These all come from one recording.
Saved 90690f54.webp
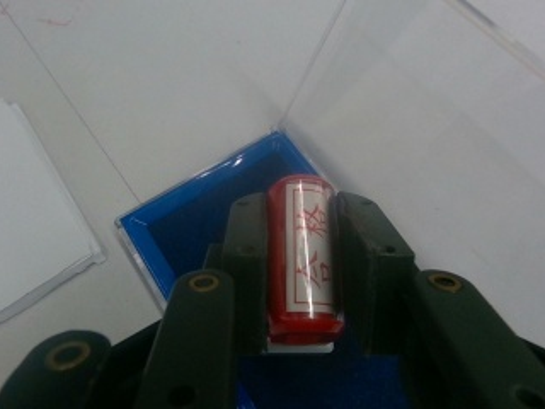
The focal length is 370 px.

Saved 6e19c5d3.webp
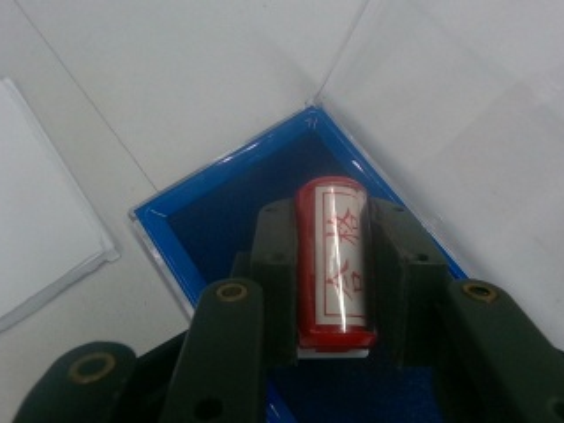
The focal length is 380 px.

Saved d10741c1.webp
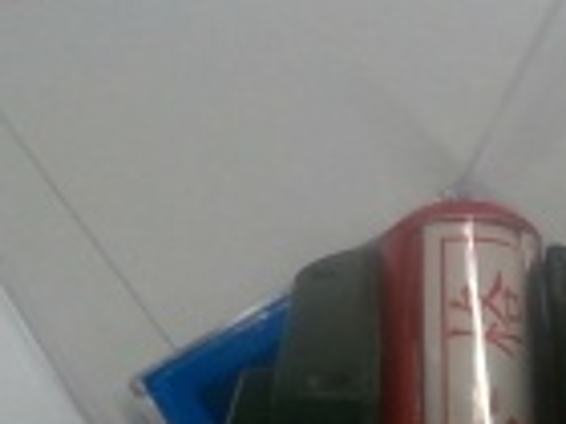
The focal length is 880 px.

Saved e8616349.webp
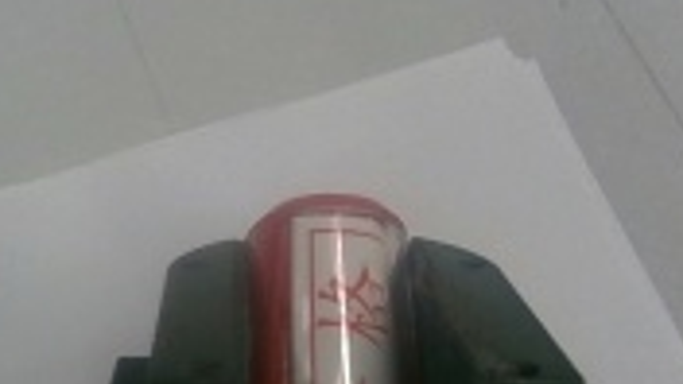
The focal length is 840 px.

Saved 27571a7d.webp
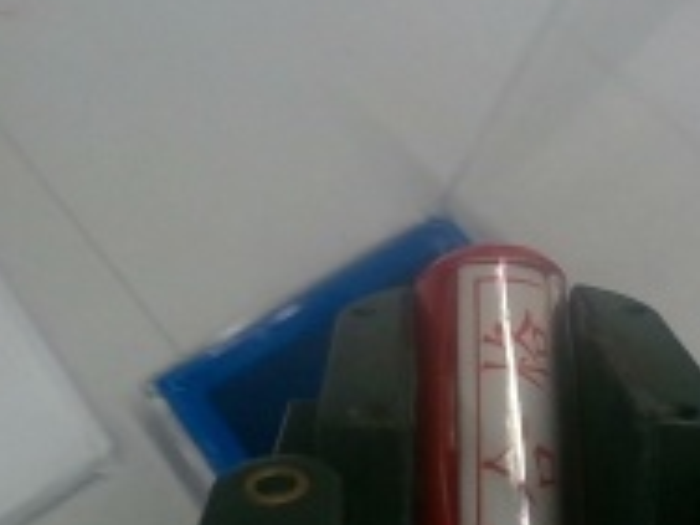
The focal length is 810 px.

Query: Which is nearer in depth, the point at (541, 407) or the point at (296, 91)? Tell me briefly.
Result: The point at (541, 407), I think.
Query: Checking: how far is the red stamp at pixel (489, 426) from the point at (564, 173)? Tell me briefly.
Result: About 15.5 cm.
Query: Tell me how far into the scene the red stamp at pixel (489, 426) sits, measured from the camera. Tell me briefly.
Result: Approximately 9.3 cm.
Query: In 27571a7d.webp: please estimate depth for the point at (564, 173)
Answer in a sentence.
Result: That's 23.3 cm.
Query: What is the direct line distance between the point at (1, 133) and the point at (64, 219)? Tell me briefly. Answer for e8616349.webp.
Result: approx 2.2 cm
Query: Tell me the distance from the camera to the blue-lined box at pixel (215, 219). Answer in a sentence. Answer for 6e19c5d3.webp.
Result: It's roughly 13.8 cm from the lens.
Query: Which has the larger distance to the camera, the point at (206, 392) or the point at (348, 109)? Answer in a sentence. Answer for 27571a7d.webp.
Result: The point at (348, 109) is more distant.
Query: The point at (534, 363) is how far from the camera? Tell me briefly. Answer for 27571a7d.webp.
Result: Looks like 9.7 cm.
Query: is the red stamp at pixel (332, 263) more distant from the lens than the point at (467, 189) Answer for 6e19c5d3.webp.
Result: no
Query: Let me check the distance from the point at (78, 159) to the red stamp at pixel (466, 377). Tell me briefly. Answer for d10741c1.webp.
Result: Approximately 16.3 cm.
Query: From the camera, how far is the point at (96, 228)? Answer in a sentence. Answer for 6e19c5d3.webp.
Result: I'd say 14.9 cm.
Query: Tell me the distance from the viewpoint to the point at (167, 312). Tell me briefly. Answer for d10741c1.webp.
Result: Around 20.7 cm.
